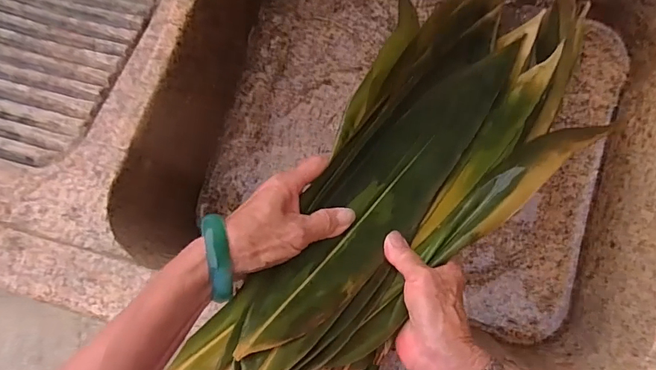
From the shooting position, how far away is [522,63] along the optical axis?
0.47 metres

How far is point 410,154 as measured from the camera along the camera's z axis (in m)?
0.41

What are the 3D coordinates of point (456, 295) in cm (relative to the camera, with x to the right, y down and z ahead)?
(10.0, 8.5, 31.4)

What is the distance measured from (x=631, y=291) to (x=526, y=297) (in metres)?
0.15

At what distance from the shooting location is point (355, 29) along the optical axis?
61.4 cm

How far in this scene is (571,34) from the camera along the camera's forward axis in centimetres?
45.4

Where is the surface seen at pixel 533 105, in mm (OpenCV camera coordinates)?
(221, -85, 430)

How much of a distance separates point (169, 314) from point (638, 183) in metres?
0.46

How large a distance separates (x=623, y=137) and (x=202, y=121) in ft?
1.70

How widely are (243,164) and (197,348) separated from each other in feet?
1.16

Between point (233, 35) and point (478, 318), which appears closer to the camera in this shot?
point (478, 318)

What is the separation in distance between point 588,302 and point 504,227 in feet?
0.45

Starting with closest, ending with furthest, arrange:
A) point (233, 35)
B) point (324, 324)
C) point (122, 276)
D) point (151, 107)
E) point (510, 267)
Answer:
point (324, 324), point (122, 276), point (151, 107), point (510, 267), point (233, 35)

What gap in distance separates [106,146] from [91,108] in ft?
0.20

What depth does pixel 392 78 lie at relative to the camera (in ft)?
1.35

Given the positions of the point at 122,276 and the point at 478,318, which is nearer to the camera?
the point at 122,276

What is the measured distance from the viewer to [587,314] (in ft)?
1.47

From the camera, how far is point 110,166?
45.6 centimetres

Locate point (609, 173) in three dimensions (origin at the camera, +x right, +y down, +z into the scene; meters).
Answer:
(0.350, -0.014, 0.484)

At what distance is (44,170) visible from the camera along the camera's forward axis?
0.48 meters

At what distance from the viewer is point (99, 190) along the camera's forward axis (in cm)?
45.0

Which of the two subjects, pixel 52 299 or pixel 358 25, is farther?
pixel 358 25

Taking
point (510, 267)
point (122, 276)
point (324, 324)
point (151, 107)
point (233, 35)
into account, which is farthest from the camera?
point (233, 35)
